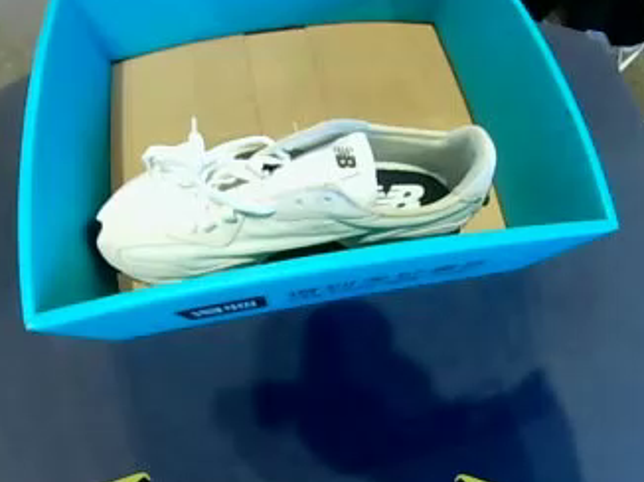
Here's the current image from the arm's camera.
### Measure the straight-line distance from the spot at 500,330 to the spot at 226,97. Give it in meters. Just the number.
0.334

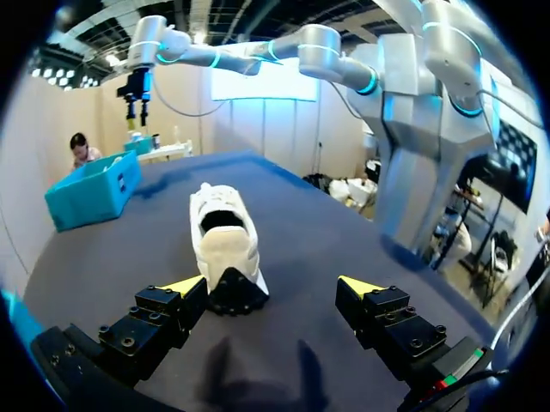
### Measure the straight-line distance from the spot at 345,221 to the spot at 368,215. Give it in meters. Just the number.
1.932

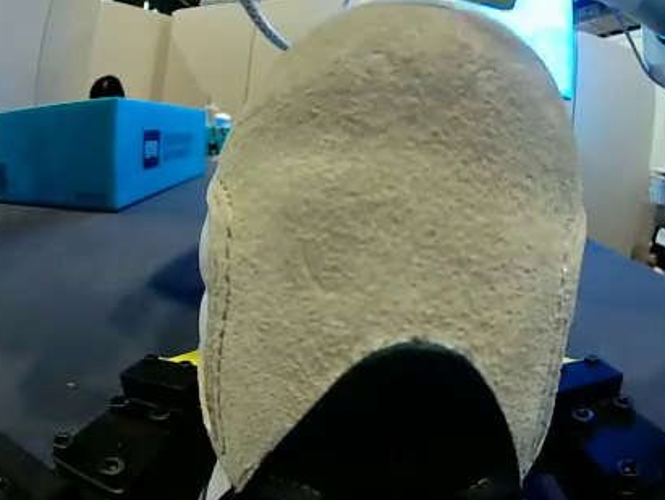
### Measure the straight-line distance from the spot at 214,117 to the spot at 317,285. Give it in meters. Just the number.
2.088

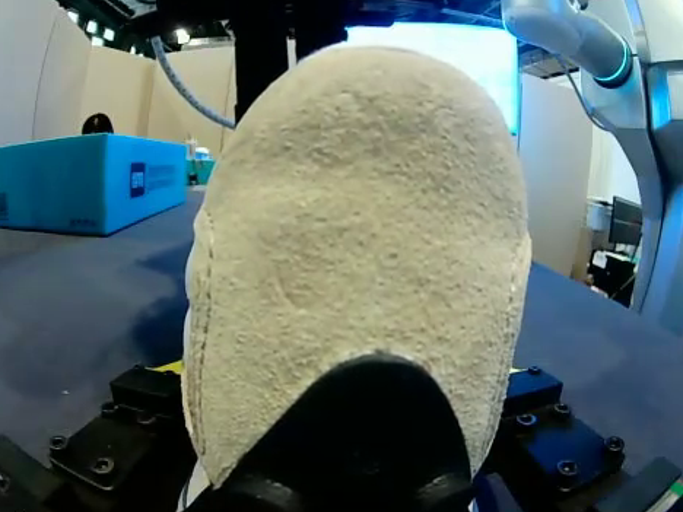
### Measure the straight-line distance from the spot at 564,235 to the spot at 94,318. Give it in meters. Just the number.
2.950

